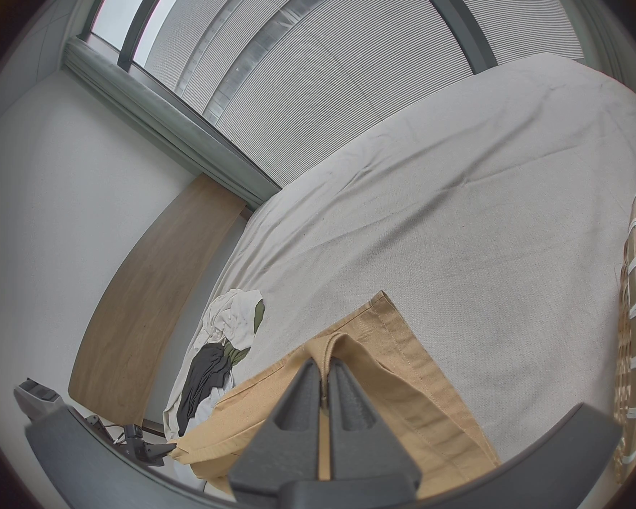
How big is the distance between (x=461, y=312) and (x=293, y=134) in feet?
3.703

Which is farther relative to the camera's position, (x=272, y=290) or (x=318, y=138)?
(x=318, y=138)

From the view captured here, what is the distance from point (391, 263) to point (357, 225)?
5.24 inches

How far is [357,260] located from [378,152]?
1.308ft

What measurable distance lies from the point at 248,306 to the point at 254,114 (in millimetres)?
1052

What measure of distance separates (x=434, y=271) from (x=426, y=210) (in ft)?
0.360

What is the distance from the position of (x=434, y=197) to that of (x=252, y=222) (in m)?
1.031

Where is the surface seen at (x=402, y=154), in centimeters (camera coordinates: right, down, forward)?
(20.8, -25.1, 41.1)

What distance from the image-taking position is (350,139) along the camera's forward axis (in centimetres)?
90.4

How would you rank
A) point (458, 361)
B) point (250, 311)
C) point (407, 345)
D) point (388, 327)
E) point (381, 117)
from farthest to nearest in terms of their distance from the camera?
1. point (381, 117)
2. point (250, 311)
3. point (388, 327)
4. point (407, 345)
5. point (458, 361)

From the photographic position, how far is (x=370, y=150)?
56.7 cm

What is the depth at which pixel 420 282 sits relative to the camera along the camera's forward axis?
211 mm

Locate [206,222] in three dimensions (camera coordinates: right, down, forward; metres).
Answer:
(-0.686, -0.202, 1.047)

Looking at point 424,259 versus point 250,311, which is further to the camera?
point 250,311

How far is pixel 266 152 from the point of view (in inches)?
42.59

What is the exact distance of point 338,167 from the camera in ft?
2.216

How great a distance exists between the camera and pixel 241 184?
45.41 inches

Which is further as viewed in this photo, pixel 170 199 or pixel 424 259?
pixel 170 199

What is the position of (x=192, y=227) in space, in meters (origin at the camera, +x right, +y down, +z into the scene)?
(-0.740, -0.165, 0.978)

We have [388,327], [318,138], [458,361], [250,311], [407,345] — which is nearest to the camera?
[458,361]

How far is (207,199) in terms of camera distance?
1089mm

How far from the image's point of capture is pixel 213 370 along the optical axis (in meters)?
0.394

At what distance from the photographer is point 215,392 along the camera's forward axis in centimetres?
33.2
